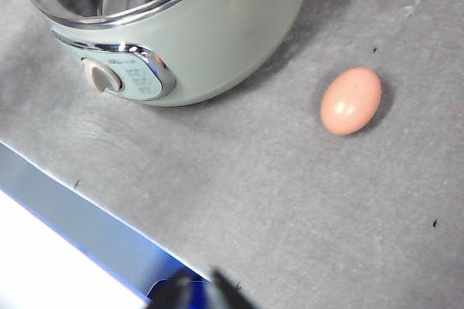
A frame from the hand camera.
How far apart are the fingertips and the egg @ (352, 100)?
9.3in
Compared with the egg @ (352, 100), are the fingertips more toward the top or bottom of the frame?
bottom
